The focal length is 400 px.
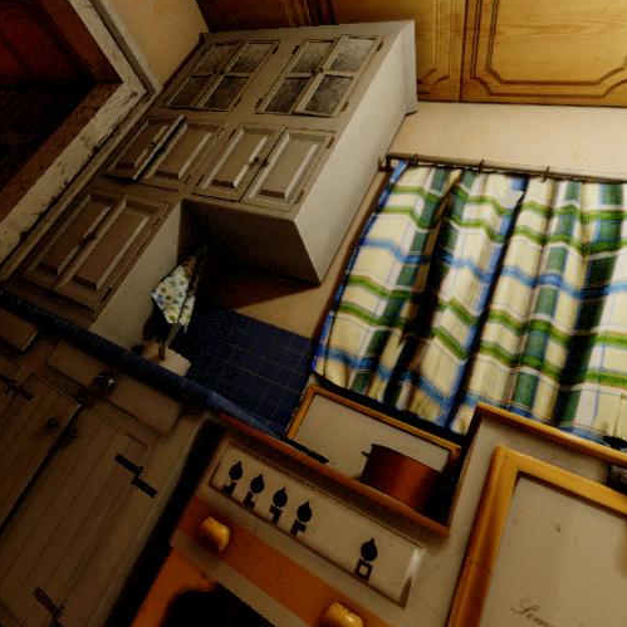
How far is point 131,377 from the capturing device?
123 centimetres

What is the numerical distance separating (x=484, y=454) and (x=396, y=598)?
1.15 feet

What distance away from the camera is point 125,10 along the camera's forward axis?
2027 mm

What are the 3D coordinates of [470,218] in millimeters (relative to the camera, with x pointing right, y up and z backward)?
(708, 442, -1887)

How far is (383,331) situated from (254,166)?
3.06ft

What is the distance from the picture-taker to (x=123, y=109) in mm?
2188

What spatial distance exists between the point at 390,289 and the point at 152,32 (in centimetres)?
203

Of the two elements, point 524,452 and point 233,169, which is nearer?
point 524,452

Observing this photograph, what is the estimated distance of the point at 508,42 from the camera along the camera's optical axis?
2.00 meters

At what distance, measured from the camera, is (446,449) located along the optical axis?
4.97 ft

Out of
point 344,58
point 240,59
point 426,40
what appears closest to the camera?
point 344,58

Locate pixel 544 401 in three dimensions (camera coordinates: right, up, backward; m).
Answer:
(0.81, -0.30, -1.51)

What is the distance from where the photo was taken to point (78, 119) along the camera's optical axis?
6.80 feet

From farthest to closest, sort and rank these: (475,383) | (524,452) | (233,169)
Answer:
(233,169)
(475,383)
(524,452)

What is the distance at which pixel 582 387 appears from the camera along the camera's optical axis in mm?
1451

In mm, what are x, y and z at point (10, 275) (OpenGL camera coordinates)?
(-1511, 190, -1869)

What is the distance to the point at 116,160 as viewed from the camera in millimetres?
2091

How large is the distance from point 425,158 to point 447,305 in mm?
865

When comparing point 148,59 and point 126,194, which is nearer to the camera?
point 126,194

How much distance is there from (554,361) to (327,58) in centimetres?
174

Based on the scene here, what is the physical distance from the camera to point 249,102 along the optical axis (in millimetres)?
2040

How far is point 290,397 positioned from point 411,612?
0.98m

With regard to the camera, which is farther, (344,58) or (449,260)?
(344,58)
